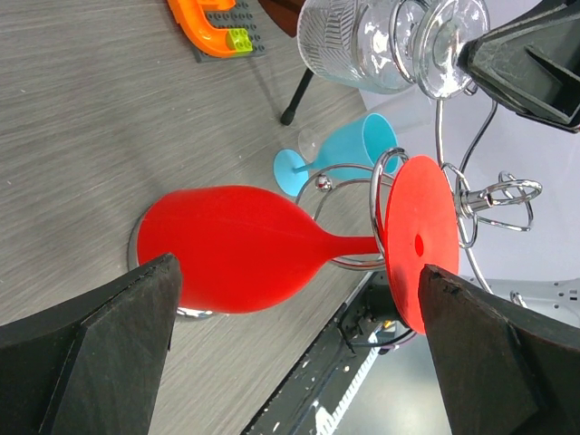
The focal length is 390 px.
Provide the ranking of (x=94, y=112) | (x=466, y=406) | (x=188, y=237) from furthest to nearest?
1. (x=94, y=112)
2. (x=188, y=237)
3. (x=466, y=406)

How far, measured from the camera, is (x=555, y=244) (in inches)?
30.07

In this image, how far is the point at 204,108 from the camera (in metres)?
0.52

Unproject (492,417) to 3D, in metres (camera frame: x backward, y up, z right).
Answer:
(-0.087, -0.046, 0.047)

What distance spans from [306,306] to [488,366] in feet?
1.69

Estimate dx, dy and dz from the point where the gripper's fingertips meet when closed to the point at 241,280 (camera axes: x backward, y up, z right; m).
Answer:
(-0.071, -0.016, -0.031)

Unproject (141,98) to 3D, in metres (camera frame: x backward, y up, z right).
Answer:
(-0.457, 0.137, -0.170)

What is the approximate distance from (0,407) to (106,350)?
3.1cm

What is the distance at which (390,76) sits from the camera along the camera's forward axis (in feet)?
0.74

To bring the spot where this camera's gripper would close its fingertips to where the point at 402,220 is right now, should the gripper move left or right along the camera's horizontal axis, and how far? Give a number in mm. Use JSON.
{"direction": "right", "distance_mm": 39}

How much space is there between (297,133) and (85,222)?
14.05 inches

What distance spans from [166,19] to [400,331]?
649 mm

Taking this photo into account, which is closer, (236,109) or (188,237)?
(188,237)

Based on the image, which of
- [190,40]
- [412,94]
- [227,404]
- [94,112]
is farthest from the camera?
[412,94]

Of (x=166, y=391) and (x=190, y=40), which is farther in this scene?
(x=190, y=40)

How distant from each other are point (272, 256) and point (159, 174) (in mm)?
291

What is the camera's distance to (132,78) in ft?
1.49

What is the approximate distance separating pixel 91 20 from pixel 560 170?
77.2 centimetres

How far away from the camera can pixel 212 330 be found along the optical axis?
1.557 feet

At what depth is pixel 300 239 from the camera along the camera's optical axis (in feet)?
0.70

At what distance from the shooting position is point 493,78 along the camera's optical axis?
0.705ft

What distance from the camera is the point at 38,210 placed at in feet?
1.20

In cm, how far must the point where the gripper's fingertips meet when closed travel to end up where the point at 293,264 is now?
6.4

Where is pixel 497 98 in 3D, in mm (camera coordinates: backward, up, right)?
(-248, 78, 135)

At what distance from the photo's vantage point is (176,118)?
485 mm

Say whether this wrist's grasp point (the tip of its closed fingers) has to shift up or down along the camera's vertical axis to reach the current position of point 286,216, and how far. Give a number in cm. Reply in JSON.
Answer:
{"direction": "up", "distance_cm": 1.9}

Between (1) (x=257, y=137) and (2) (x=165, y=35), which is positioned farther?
(1) (x=257, y=137)
